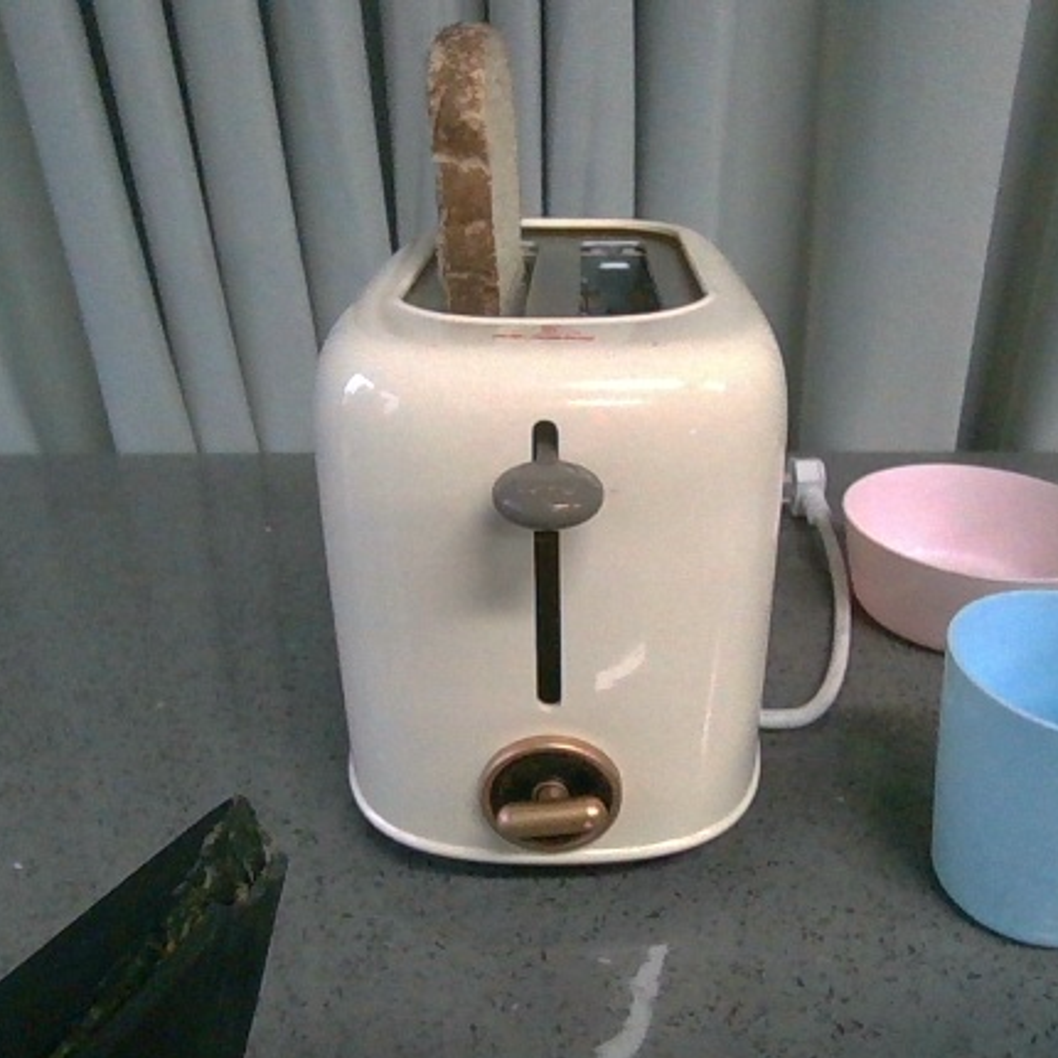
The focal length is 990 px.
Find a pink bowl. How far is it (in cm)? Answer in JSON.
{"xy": [946, 535], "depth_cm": 48.4}
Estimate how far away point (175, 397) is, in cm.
60.3
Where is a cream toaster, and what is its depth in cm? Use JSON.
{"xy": [552, 481], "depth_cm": 20.9}
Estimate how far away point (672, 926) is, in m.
0.287
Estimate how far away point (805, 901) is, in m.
0.296
